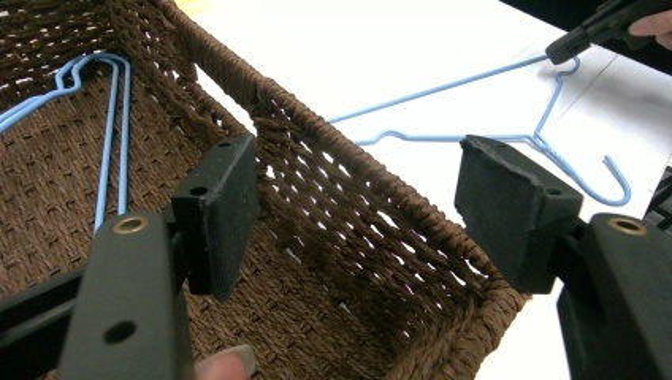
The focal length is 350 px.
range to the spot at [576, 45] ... 0.39 m
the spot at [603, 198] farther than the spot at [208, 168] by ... 0.22 m
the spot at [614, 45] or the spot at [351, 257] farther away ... the spot at [614, 45]
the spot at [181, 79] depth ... 0.25 m
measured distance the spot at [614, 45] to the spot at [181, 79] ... 0.60 m
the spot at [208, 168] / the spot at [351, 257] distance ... 0.11 m
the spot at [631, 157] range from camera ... 0.35 m
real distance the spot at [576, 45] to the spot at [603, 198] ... 0.20 m
